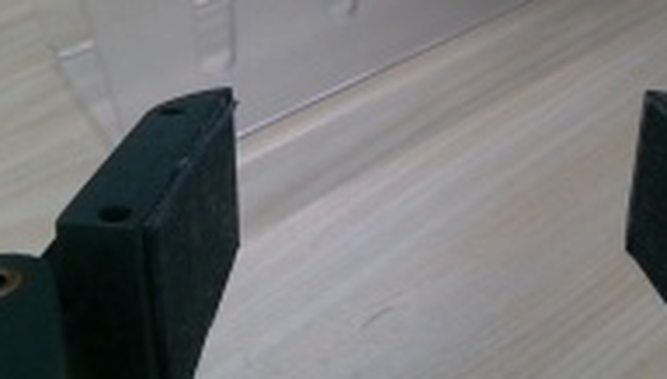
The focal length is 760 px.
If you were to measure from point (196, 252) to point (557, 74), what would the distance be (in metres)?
0.183

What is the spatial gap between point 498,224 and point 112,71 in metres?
0.107

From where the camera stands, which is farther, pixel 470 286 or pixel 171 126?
pixel 470 286

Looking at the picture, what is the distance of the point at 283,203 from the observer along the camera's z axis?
0.691 ft

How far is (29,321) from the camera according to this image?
0.069 meters

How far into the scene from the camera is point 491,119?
23.0 centimetres

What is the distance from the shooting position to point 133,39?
17.8 centimetres

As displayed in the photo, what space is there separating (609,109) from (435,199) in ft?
0.224

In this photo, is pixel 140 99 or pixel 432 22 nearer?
pixel 140 99

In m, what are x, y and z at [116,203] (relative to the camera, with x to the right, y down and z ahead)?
(-0.022, 0.001, 0.080)

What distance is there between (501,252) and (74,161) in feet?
0.404

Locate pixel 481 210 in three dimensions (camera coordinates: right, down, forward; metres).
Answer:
(0.041, 0.006, 0.208)

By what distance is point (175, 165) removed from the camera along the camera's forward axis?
8.8cm

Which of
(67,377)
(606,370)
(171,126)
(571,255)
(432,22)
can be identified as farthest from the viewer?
(432,22)

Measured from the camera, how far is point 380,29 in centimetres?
22.6

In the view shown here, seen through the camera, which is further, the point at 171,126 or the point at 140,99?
the point at 140,99

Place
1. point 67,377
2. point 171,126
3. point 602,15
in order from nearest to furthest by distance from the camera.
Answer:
1. point 67,377
2. point 171,126
3. point 602,15

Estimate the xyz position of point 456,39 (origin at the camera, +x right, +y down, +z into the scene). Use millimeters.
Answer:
(42, -51, 253)

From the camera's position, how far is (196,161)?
0.293 ft

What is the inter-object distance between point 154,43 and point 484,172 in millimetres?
98

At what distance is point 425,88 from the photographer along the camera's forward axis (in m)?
0.239

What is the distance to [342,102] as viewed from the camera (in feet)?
0.769

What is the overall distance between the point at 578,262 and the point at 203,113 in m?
0.129
